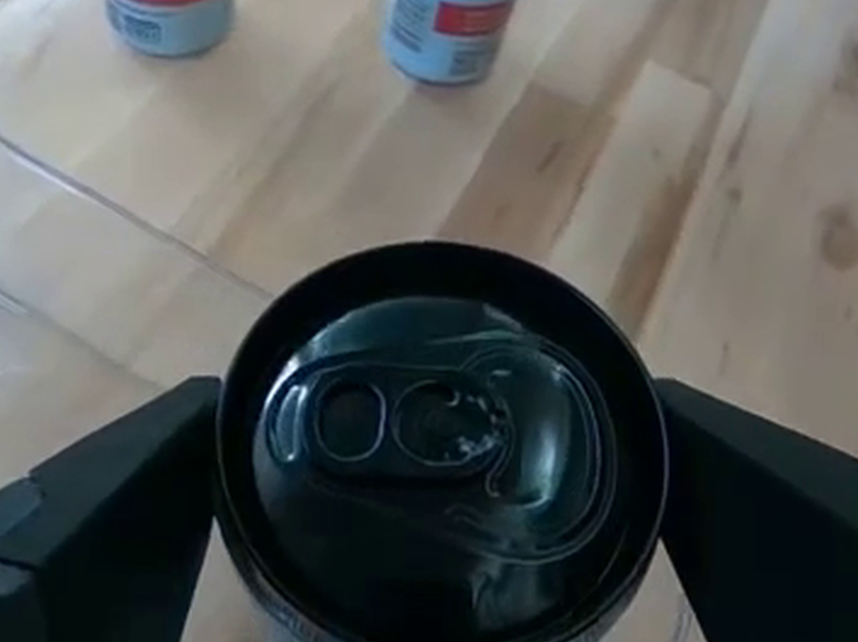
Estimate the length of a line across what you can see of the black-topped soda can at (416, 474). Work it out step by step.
Real span ≈ 5.2 cm
Edges: (220, 479), (664, 468)
Span in the image = √((664 - 220)² + (479 - 468)²) = 444 px
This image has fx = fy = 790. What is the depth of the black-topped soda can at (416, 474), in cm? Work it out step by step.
Depth = focal length · real span / span in the image = 790 · 5.2 / 444 = 9.3 cm
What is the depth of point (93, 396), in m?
0.258
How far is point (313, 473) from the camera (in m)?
0.090
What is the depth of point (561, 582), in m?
0.085
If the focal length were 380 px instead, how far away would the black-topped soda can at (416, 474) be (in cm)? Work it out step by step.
Depth = focal length · real span / span in the image = 380 · 5.2 / 444 = 4.5 cm
